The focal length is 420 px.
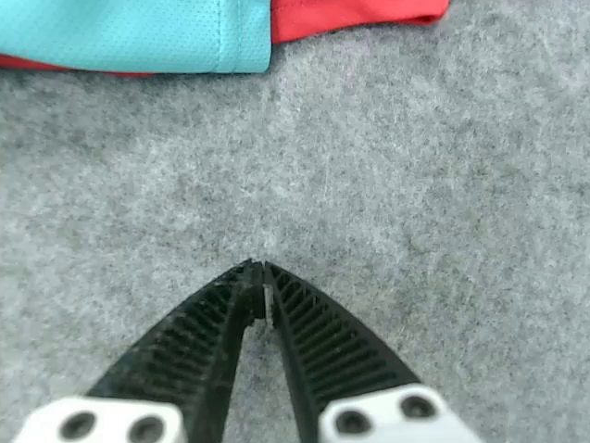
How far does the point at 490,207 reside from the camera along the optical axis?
0.157 m

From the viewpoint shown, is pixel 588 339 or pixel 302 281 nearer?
pixel 302 281

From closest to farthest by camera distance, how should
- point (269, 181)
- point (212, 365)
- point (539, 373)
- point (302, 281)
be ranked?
point (212, 365)
point (302, 281)
point (269, 181)
point (539, 373)

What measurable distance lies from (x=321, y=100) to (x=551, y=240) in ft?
0.339

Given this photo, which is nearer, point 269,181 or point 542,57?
point 269,181

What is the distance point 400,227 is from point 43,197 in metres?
0.115

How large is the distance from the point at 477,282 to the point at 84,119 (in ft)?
0.474

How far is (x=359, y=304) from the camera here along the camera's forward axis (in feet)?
0.477

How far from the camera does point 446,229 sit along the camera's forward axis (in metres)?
0.153

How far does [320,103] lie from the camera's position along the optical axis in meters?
0.143

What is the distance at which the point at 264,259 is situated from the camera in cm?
13.9

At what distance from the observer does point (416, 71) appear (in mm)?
151

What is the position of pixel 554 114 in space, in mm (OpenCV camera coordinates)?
(100, -41, 163)

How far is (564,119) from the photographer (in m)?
0.164

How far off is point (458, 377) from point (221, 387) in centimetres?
10.0

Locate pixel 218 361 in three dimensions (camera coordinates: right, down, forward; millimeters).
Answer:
(-16, 30, 90)

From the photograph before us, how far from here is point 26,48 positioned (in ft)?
0.373
